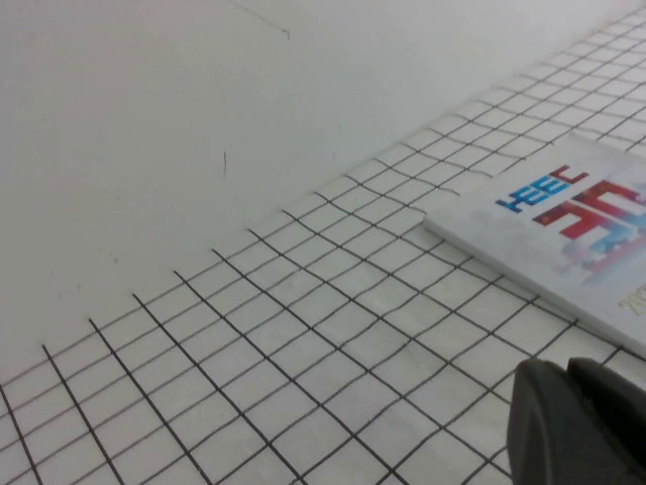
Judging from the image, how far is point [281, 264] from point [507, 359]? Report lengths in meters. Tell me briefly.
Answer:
Around 0.255m.
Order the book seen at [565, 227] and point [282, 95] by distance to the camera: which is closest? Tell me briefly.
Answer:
Should be the book seen at [565, 227].
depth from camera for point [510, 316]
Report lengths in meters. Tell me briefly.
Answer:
0.507m, roughly.
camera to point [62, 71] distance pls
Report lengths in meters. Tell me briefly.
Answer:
0.512m or so.
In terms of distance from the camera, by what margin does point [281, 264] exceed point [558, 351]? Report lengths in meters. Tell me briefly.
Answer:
My estimate is 0.167m.
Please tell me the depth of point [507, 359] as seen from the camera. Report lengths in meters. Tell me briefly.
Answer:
It's about 0.472m away.
